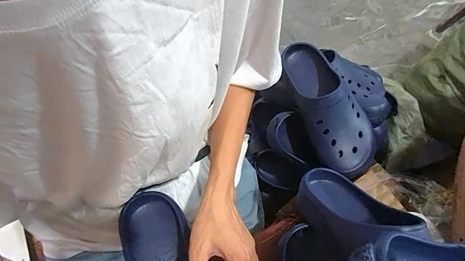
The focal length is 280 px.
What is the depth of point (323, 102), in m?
0.449
